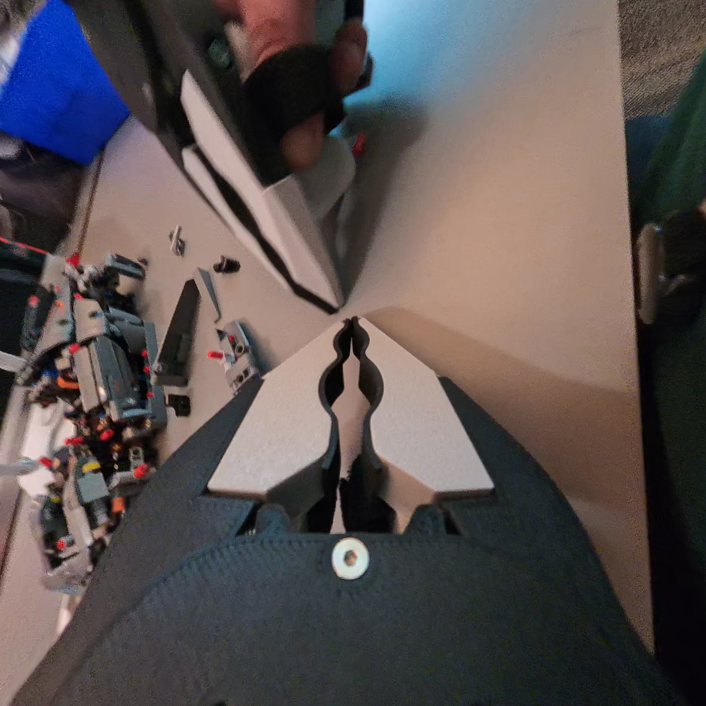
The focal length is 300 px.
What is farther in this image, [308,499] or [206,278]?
[206,278]

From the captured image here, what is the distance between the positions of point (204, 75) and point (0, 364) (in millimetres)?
484

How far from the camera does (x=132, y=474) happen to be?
0.681ft

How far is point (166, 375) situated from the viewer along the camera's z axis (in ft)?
0.69

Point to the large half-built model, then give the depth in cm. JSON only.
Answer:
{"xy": [99, 382], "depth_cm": 21.2}

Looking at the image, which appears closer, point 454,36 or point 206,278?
point 454,36

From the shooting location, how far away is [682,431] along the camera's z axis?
3.33 inches

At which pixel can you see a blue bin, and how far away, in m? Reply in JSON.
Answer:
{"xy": [57, 84], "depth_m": 0.358}

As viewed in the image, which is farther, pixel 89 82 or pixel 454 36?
pixel 89 82

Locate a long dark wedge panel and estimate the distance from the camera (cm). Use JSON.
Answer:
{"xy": [179, 332], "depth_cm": 22.9}

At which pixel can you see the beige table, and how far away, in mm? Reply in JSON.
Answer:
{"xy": [496, 229], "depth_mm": 124}

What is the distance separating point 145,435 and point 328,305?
0.621 feet

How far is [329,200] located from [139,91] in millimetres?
87

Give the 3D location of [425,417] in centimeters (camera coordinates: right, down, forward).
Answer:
(2.0, 1.8, 8.1)

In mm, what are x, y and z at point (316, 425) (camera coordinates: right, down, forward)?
(-10, 19, 79)

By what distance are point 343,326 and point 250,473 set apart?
71mm

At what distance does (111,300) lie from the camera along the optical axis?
0.909 feet

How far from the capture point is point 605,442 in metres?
0.10

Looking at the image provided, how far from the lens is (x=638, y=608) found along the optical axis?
3.36 inches

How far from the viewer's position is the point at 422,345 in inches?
5.23

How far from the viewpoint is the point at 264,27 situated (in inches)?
4.06
